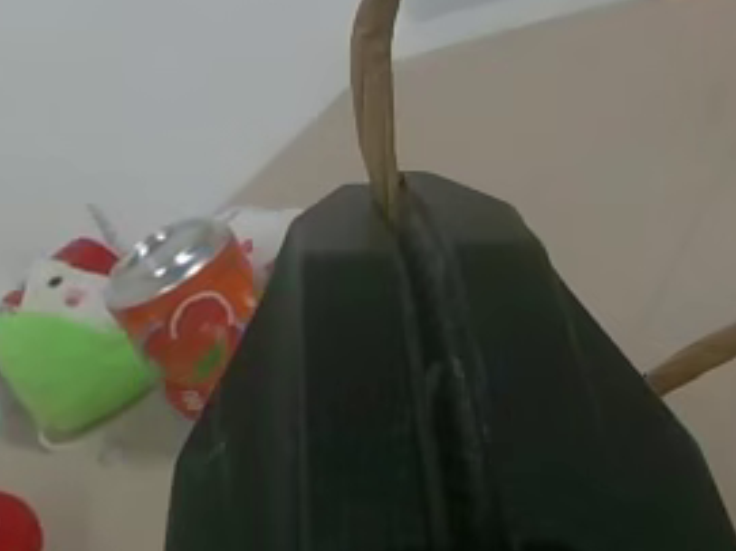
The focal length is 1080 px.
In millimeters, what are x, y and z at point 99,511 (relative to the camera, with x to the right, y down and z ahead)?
(-123, 107, 501)

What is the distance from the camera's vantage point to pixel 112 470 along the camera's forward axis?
1.720 feet

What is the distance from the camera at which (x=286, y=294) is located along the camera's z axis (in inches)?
2.89

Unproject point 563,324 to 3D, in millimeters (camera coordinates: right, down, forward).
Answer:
(12, 3, 71)

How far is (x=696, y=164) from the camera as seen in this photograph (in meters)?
0.520

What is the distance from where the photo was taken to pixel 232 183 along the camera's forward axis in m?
0.801

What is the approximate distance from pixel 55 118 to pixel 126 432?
9.82 inches

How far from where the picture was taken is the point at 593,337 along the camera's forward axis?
0.072 meters

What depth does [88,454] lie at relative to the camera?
548 mm

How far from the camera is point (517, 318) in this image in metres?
0.070

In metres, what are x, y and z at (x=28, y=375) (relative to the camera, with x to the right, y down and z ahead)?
(-0.174, 0.051, 0.553)

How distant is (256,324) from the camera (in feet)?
0.242

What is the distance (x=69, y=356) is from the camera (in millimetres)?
547
